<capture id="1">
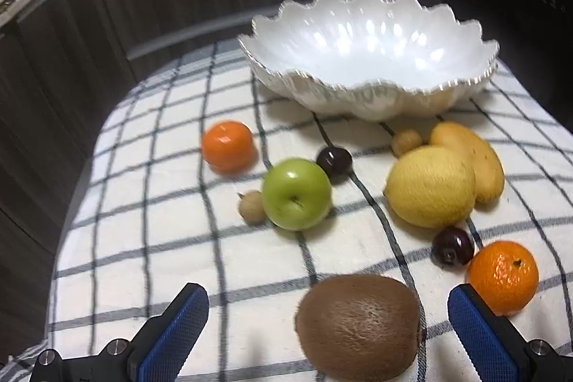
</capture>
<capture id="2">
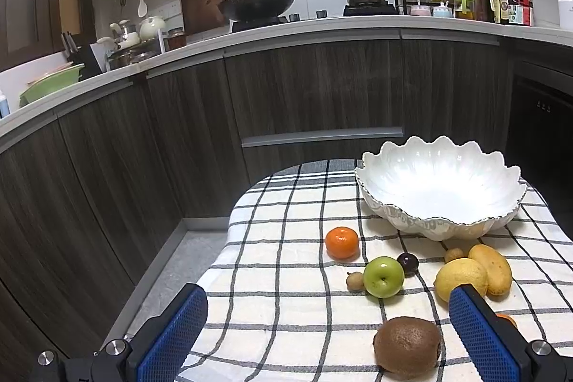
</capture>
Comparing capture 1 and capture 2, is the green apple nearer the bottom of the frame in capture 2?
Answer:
yes
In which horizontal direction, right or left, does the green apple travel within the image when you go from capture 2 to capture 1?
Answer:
left
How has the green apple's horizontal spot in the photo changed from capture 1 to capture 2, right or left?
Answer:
right
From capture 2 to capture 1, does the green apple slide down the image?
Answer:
no
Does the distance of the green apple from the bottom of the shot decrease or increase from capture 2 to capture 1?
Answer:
increase
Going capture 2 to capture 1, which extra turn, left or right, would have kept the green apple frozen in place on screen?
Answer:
left
